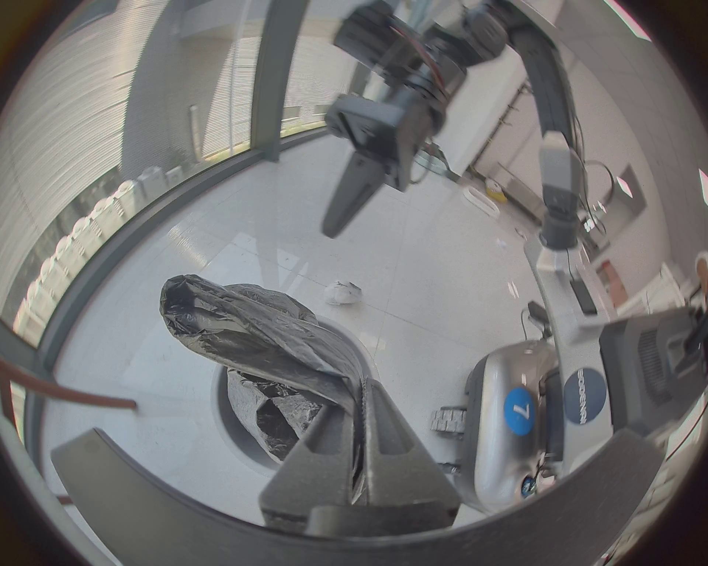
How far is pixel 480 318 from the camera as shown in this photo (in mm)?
740

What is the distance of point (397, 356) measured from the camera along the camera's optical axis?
1.780 ft

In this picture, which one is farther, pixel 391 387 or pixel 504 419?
pixel 391 387

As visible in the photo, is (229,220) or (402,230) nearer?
(229,220)

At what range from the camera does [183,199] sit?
556mm

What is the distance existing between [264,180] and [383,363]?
944 millimetres

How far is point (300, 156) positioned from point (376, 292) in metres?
1.018

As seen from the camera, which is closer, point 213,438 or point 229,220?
point 213,438

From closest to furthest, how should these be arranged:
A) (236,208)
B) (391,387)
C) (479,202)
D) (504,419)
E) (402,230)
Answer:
(504,419)
(391,387)
(236,208)
(402,230)
(479,202)

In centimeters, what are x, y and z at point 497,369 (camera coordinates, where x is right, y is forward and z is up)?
(33.3, 35.5, -19.9)

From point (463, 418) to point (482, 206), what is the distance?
1888 mm

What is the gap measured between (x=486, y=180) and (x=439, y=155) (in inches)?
41.68

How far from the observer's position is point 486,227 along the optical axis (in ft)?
4.420

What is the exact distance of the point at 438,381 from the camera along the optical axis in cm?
52.9

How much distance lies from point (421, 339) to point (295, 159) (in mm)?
1189

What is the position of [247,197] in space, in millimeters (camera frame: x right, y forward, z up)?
(-450, 716, 368)

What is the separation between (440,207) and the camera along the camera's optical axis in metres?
1.232

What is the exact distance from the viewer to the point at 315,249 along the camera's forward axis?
0.673 meters

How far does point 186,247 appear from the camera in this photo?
0.510 meters

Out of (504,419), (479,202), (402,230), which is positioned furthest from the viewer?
(479,202)

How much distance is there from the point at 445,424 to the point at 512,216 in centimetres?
273.2

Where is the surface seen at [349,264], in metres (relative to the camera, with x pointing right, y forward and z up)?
(-0.015, 0.684, 0.070)

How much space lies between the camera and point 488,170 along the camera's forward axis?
2.283 meters
